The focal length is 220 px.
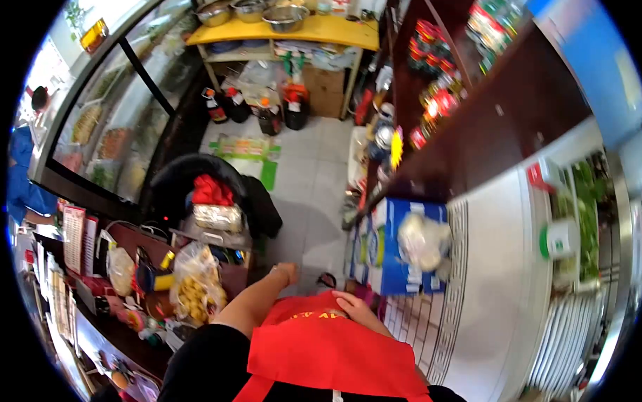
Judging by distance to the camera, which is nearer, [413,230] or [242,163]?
[413,230]

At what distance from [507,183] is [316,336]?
51.0 centimetres

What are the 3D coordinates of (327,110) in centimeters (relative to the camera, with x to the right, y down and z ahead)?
(4.5, -68.7, 153.4)

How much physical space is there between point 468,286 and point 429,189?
33.0 centimetres

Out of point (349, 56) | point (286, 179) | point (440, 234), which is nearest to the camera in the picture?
point (440, 234)

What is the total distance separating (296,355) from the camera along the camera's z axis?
0.219m

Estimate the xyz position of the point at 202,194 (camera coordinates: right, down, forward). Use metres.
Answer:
(-0.547, -0.024, 0.883)

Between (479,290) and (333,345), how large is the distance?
1.330 ft

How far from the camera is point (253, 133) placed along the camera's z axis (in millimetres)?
1543

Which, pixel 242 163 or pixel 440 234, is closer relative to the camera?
pixel 440 234

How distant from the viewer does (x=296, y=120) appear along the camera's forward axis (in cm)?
144.8

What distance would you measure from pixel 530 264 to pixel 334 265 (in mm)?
1136

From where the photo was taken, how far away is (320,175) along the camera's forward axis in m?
1.458

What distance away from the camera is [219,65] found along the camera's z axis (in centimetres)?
112.4

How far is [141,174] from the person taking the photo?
1.002 metres

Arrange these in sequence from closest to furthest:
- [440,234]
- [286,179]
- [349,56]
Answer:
[440,234], [349,56], [286,179]

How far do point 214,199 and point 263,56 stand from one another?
2.930ft

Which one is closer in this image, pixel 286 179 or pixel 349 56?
pixel 349 56

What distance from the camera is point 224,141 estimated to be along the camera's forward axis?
152.5 cm

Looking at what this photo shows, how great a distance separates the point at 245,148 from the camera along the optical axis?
4.933 ft

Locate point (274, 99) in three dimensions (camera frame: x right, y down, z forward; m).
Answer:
(-0.307, -0.654, 1.260)

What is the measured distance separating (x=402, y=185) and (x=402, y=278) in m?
0.283

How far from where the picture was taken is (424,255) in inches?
20.41
